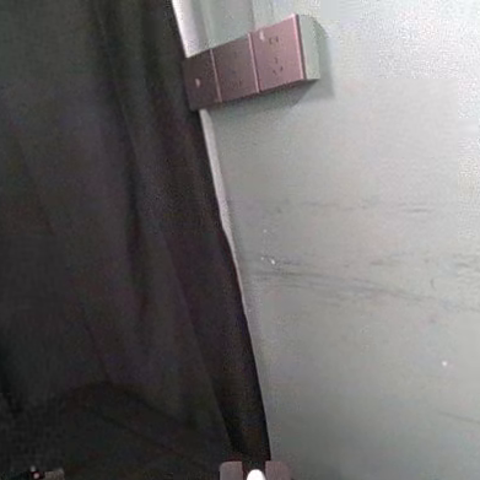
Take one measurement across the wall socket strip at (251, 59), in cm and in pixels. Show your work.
Actual size ≈ 8.6 cm
Endpoints: (245, 37), (260, 93)
Apparent size = √((260 - 245)² + (93 - 37)²) = 58 px
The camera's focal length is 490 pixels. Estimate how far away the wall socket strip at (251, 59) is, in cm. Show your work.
Distance from the camera = focal length · actual size / apparent size = 490 · 8.6 / 58 = 72.7 cm
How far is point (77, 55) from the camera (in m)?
0.819
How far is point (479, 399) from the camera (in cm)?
71.6
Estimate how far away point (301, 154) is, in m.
0.792
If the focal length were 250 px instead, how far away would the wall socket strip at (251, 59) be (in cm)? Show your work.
Distance from the camera = focal length · actual size / apparent size = 250 · 8.6 / 58 = 37.1 cm
